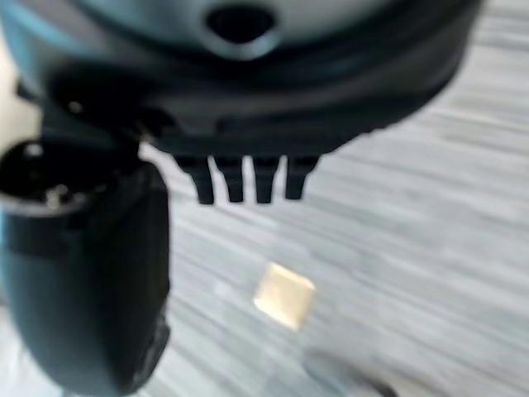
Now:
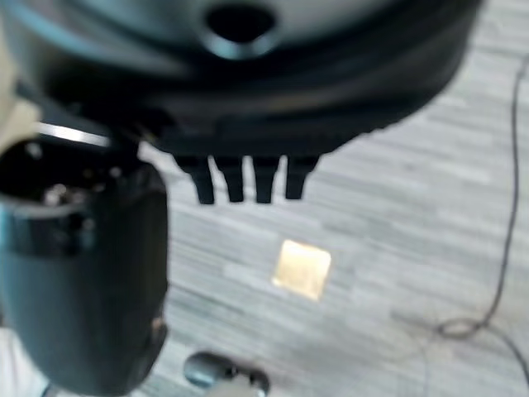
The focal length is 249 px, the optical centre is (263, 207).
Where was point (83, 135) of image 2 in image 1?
moved
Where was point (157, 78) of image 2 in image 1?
on the gripper
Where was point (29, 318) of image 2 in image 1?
on the gripper
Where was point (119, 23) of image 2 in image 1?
on the gripper
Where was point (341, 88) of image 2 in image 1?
on the gripper
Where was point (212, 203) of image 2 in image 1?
on the gripper
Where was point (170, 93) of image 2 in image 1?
on the gripper
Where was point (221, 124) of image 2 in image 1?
on the gripper
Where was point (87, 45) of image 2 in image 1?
on the gripper
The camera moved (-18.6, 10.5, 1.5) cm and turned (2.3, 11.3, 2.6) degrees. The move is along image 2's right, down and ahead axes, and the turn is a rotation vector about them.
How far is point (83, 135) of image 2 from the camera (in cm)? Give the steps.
Match in image 1: it moved, so can't triangulate
Depth ≈ 6.4 cm
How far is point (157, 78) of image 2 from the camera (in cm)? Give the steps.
Match in image 1: it moves with the camera, so can't triangulate
Depth ≈ 5.2 cm
